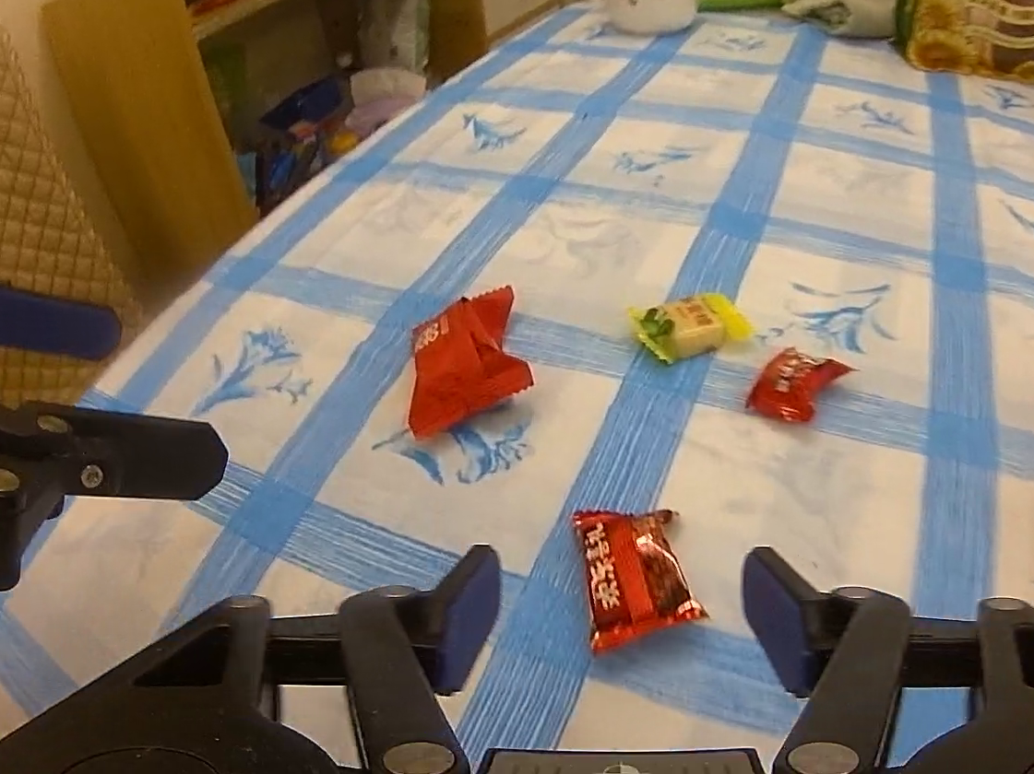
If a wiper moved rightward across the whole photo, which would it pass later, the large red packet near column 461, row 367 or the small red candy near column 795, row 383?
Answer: The small red candy
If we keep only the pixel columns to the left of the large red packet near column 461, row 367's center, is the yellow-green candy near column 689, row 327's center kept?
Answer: No
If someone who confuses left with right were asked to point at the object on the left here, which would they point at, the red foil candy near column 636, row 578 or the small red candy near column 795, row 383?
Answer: The small red candy
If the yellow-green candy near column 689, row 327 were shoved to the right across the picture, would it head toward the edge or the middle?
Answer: The edge
